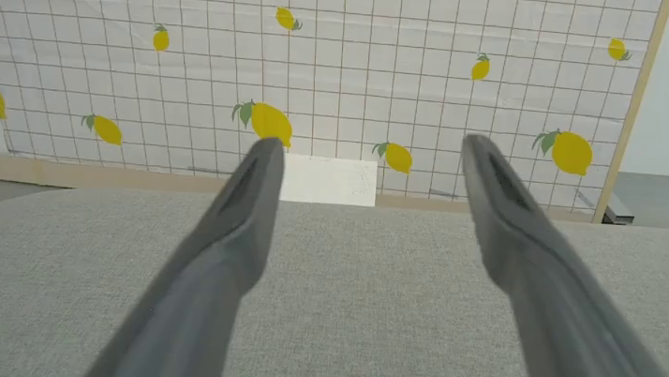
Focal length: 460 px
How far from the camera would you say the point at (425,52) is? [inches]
Approximately 31.3 in.
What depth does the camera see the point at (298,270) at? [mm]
Approximately 337 mm.
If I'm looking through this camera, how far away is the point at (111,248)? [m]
Approximately 0.355 m.
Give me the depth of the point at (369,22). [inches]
Approximately 30.5 in.
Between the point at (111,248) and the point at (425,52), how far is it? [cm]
Approximately 61.9 cm.
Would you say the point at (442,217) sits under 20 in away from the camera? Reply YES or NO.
YES.
